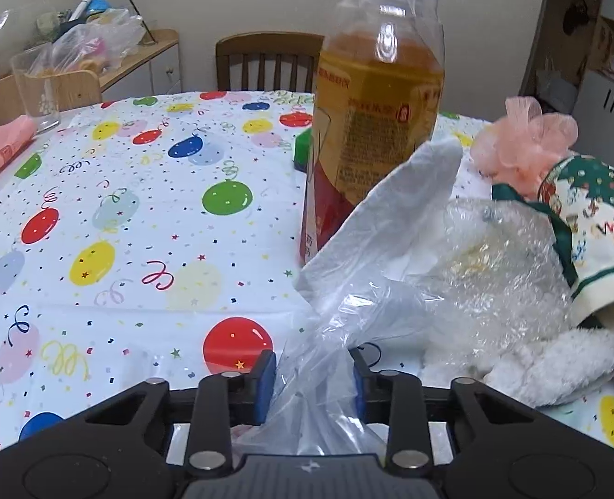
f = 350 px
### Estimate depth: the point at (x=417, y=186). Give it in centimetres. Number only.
16.4

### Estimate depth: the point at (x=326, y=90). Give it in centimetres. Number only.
15.6

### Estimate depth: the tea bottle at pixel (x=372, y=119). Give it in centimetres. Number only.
15.0

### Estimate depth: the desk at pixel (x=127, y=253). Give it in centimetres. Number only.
23.1

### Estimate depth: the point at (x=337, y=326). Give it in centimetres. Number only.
14.3

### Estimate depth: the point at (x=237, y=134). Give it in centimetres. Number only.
38.2

